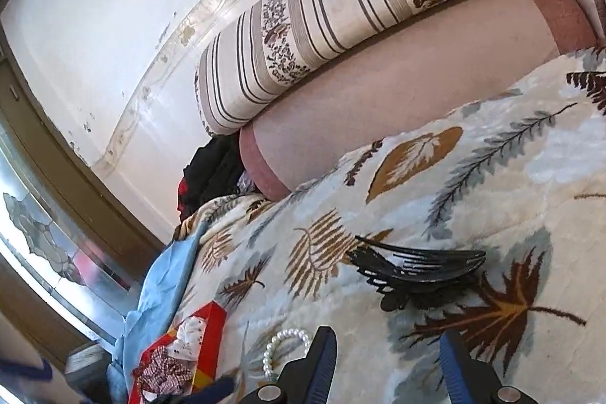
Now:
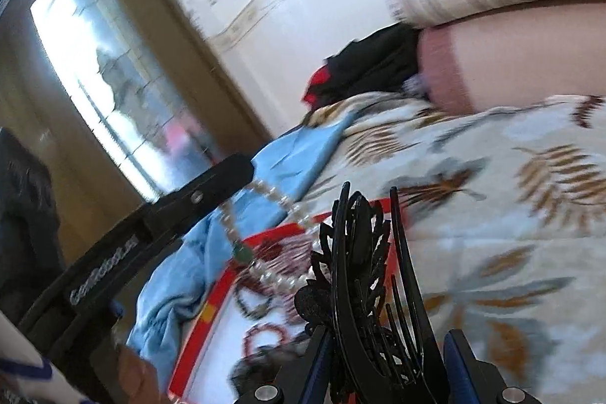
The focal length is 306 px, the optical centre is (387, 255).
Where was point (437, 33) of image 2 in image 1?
[246, 133]
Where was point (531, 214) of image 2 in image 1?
[289, 290]
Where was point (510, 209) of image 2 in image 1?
[278, 290]
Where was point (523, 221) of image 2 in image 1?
[283, 298]
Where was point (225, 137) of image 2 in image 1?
[125, 257]
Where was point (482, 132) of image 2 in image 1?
[281, 218]
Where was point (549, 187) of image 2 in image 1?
[305, 261]
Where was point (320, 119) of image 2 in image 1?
[187, 230]
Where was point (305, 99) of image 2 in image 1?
[178, 208]
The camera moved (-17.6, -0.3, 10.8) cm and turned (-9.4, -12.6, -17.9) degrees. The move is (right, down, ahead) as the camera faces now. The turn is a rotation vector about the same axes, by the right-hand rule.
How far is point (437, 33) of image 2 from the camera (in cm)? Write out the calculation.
Match in image 1: (246, 133)
Lens distortion: too large to triangulate
Estimated depth ≈ 48.2 cm
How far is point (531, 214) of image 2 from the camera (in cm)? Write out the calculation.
Match in image 1: (289, 290)
Lens distortion: too large to triangulate
Estimated depth ≈ 26.7 cm
